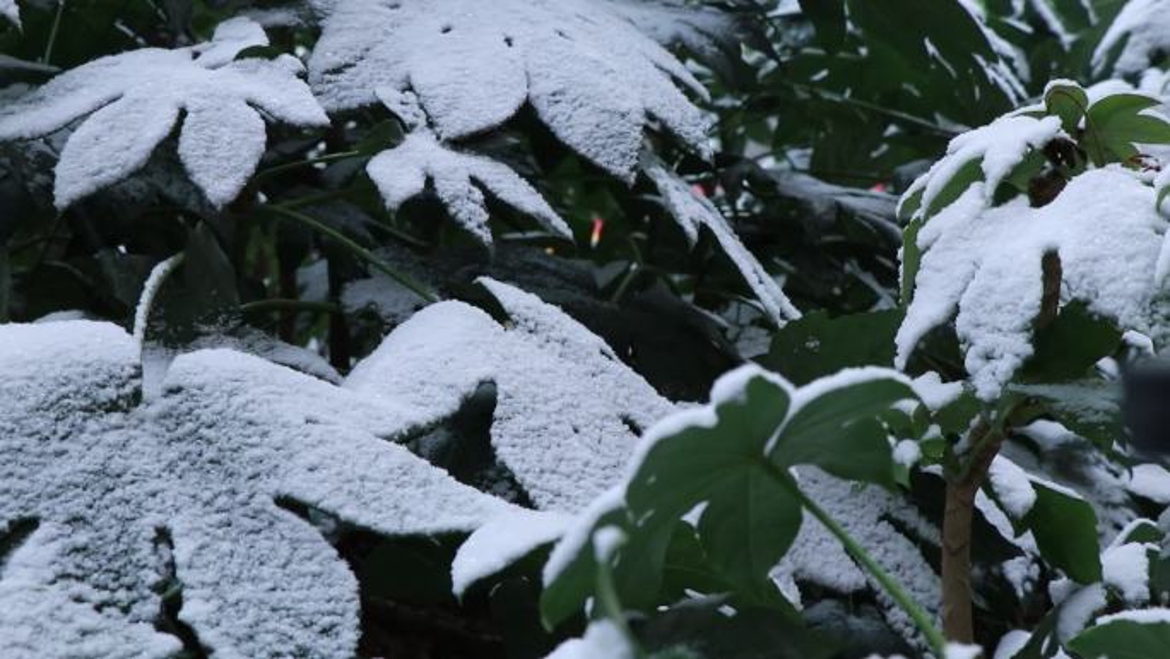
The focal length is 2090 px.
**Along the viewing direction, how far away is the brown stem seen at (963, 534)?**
That's 1.22 m.

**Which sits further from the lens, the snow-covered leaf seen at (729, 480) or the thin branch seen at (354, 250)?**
Farther: the thin branch

